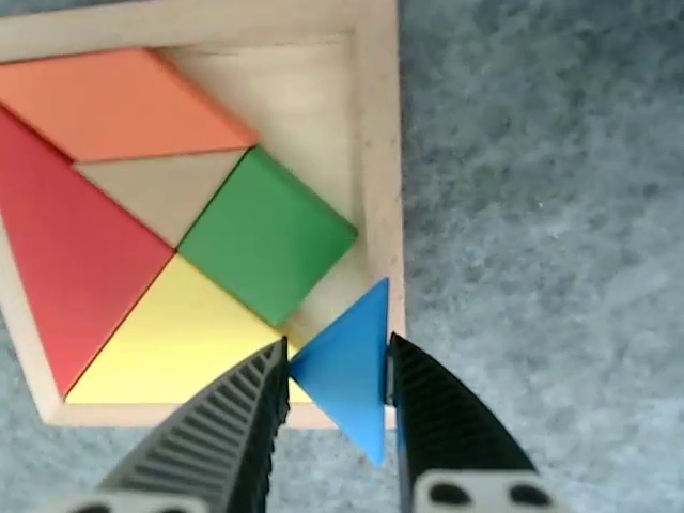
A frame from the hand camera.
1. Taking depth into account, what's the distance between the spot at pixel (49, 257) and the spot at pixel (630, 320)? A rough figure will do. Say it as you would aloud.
Seventeen centimetres
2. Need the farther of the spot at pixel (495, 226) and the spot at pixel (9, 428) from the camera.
The spot at pixel (9, 428)
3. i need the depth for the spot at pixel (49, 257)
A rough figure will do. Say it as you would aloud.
Fifteen centimetres
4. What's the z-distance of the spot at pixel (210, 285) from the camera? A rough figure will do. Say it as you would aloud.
Fourteen centimetres
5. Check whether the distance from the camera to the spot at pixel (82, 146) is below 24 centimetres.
Yes
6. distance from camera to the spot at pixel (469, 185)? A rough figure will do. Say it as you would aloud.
Thirteen centimetres
